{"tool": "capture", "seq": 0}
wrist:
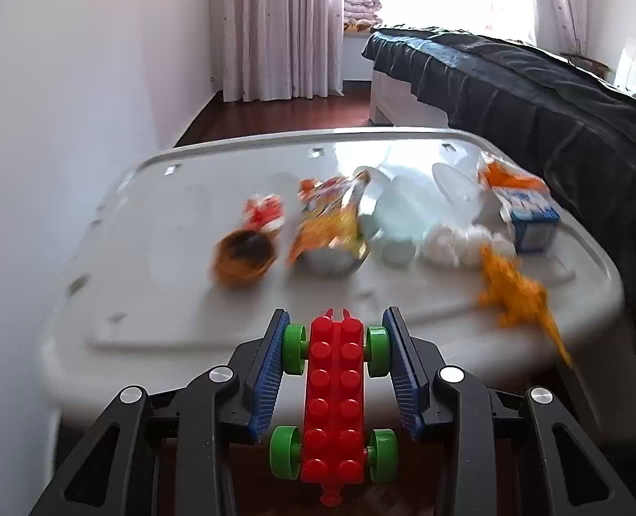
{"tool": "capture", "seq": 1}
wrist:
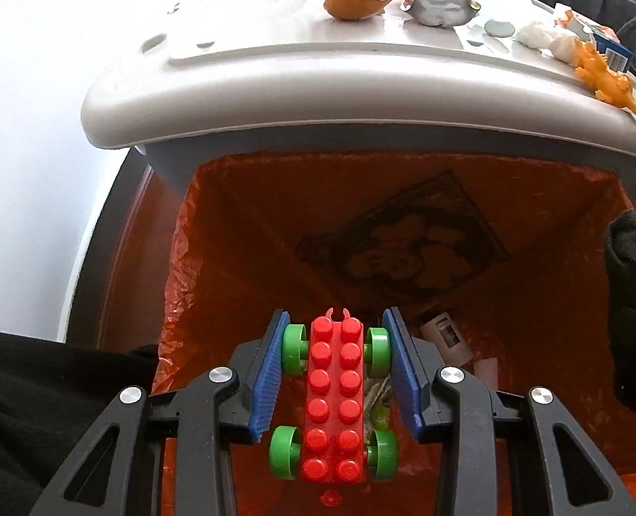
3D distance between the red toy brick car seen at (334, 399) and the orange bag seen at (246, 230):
0.163 m
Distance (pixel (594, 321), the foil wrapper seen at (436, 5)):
0.325 m
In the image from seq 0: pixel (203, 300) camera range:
0.251 m
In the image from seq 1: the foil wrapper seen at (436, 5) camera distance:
0.178 m
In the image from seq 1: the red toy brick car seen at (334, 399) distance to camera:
0.092 m
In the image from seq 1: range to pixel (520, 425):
0.059 m
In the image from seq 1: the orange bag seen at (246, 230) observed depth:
0.229 m
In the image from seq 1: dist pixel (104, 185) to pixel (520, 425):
0.653 m
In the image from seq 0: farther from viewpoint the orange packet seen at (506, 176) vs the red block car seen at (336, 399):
The orange packet
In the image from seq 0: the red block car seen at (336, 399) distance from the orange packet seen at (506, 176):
0.372 m
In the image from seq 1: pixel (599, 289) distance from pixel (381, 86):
0.267 m
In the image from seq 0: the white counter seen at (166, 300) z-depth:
0.250 m
